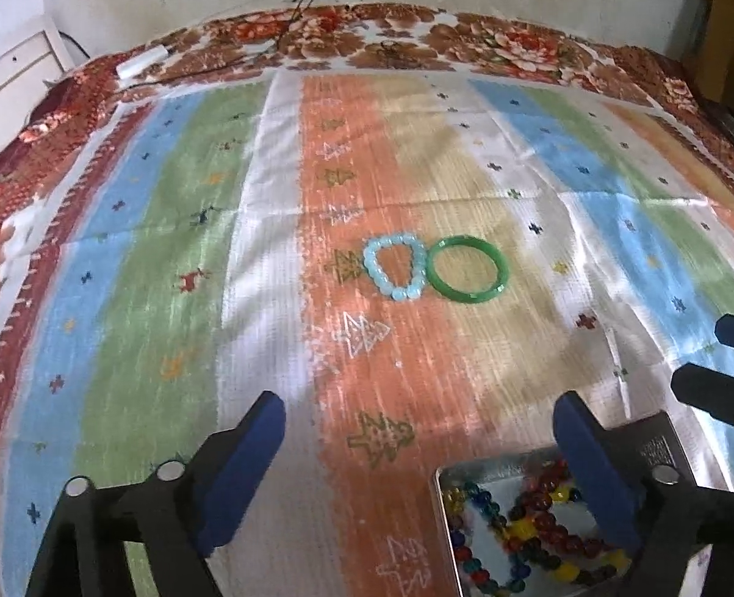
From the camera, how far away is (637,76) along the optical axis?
2.420ft

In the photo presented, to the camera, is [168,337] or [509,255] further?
[509,255]

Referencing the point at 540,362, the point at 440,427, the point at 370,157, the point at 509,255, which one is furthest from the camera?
the point at 370,157

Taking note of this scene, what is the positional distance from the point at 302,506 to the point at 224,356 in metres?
0.117

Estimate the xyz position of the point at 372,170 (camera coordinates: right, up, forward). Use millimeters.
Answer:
(4, 144, 406)

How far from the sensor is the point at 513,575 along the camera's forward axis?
0.159 metres

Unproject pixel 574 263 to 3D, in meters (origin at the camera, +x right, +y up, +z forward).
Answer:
(0.195, 0.034, 0.316)

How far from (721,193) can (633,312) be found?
51.9cm

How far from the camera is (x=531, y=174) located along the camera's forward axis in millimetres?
410

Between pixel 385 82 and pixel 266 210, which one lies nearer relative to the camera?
pixel 266 210

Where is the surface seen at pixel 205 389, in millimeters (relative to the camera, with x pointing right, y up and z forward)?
(-112, -61, 235)

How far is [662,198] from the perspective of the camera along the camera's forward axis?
410 mm

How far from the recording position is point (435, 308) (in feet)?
0.944

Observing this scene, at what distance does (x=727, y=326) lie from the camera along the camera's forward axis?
0.432 ft

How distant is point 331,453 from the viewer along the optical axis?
213 millimetres

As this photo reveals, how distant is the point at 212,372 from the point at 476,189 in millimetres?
317

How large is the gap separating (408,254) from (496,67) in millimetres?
658

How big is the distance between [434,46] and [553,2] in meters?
0.462

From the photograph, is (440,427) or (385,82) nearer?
(440,427)

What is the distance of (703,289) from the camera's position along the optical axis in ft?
0.985

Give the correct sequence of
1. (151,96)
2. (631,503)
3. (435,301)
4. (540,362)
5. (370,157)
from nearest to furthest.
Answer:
(631,503), (540,362), (435,301), (370,157), (151,96)

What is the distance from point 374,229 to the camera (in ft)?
1.125

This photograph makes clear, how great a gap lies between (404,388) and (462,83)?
2.008ft
